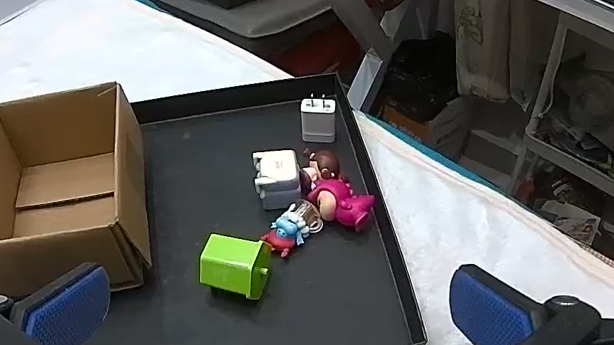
If the green block at (235, 267) is tapped gently on its right side as the camera sees it, so it shifts a bit, are the pink doll and the green block at (235, 267) further apart or closer together afterwards?

further apart

If the photo were read like a map with north at the top, which of the white plug charger or the green block at (235, 267) would be further south?

the green block

If a banner gradually covered the image from the top down, which of the white plug charger or the green block at (235, 267) would be hidden first?

the white plug charger

Suppose the picture is spun 180°: on which side of the green block at (235, 267) does the pink doll land, left or right?

left

